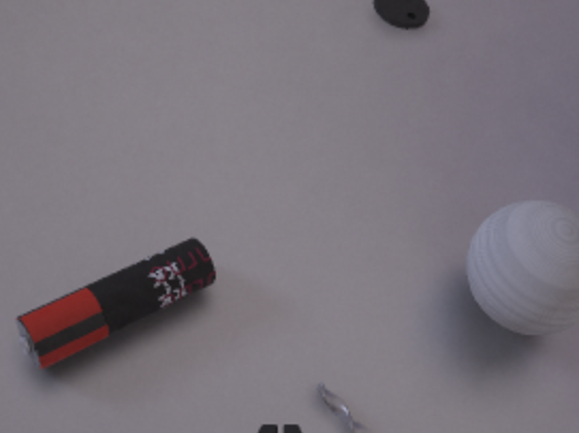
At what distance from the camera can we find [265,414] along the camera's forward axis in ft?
0.664

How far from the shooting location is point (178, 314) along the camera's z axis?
0.700 ft

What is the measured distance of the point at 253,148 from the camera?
25.4cm

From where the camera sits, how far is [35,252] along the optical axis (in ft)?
0.706

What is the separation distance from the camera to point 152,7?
11.12 inches

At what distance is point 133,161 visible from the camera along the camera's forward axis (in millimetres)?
240
